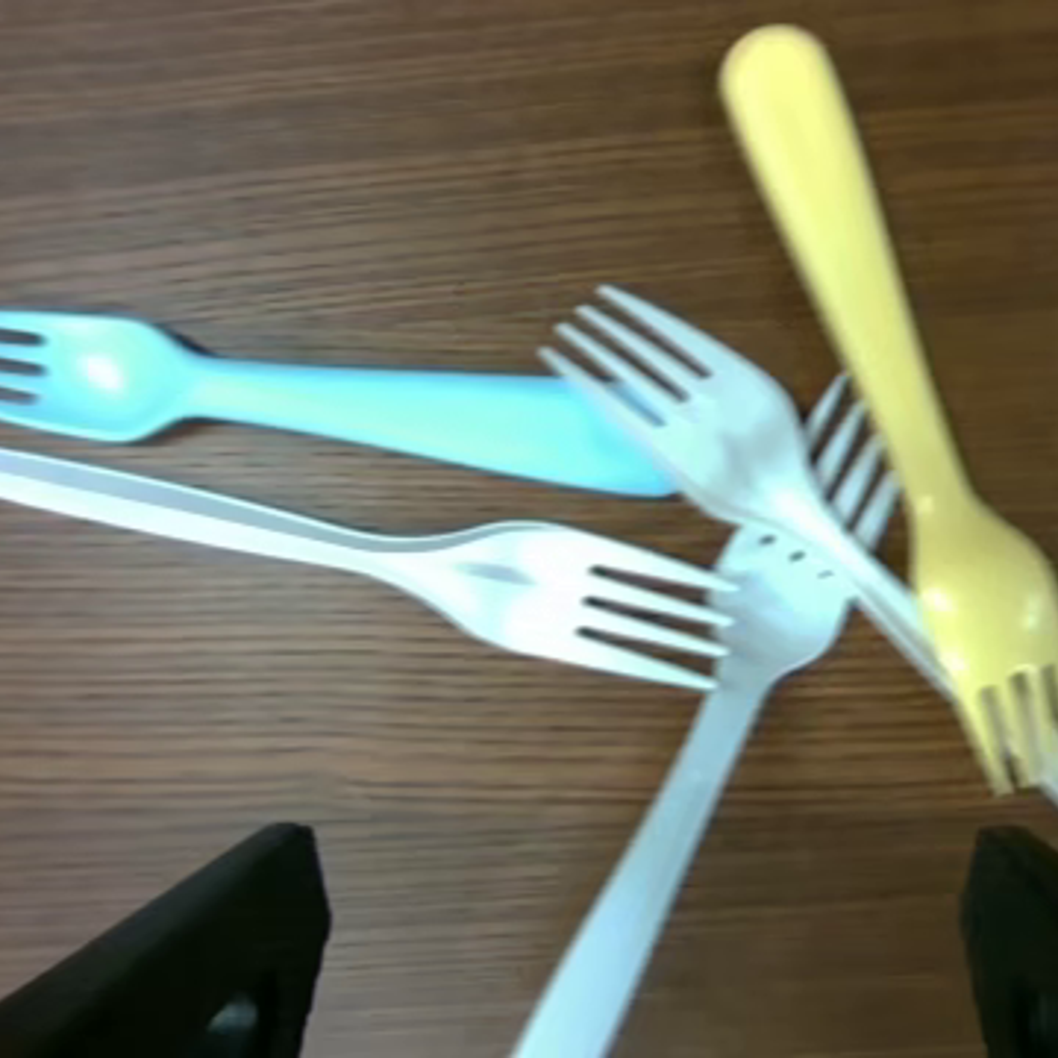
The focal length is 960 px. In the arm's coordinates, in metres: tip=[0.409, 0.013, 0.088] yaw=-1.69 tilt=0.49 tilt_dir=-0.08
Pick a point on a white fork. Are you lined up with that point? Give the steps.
White fork: at (518, 577)
Where the gripper would land: (658, 713)
Error right in the image ~ -0.028 m
Error up in the image ~ 0.027 m
Image right, in the arm's axes = (cos(yaw), sin(yaw)) = (cos(-1.69), sin(-1.69)) = (-0.119, -0.993)
Image up, in the arm's axes = (-sin(yaw), cos(yaw)) = (0.993, -0.119)
Move = error right * image right + error up * image up = -0.028 * (-0.119, -0.993) + 0.027 * (0.993, -0.119) = (0.030, 0.025) m
New position = tip + move = (0.409, 0.013) + (0.030, 0.025) = (0.439, 0.038) m
Distance to move = sqrt(0.030**2 + 0.025**2) = 0.039 m
Lined up (within 0.02 m)? 0.039 >= 0.02, so no
